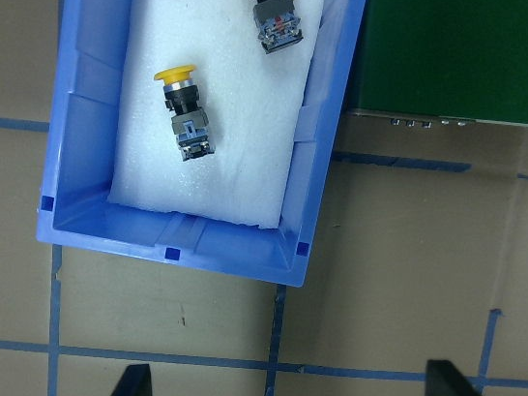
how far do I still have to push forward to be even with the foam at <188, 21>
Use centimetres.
The foam at <188, 21> is 26.3 centimetres ahead.

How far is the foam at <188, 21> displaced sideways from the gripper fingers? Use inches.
About 2.7 inches left.

